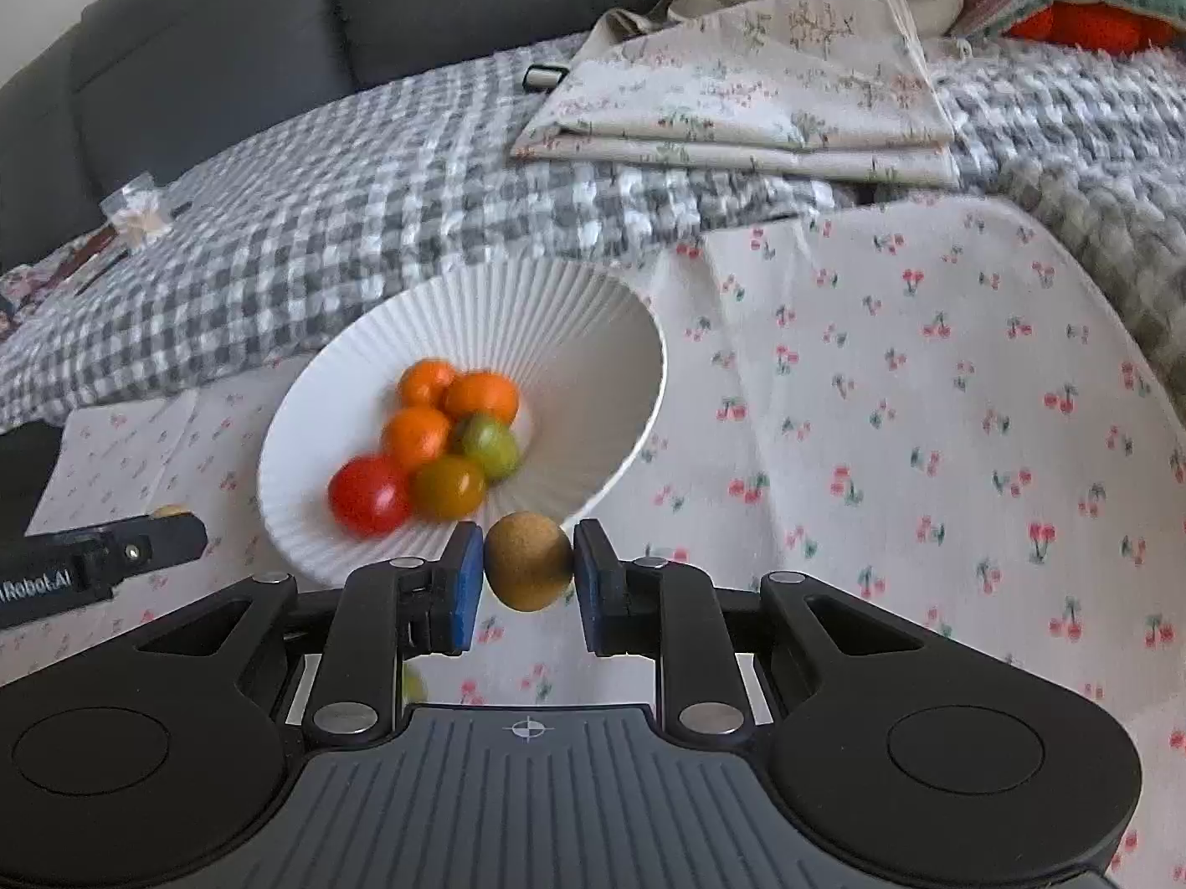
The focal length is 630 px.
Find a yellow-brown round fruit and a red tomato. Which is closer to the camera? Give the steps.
Yellow-brown round fruit: pixel (526, 552), depth ≈ 12.3 cm
Red tomato: pixel (368, 492), depth ≈ 25.7 cm
Depths: 12.3 < 25.7
Closer: yellow-brown round fruit
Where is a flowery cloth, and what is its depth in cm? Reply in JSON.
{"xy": [907, 405], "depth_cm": 24.4}
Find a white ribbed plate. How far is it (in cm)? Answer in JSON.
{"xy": [563, 330], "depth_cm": 32.8}
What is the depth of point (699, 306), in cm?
33.4
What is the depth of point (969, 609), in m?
0.176
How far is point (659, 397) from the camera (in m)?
0.248
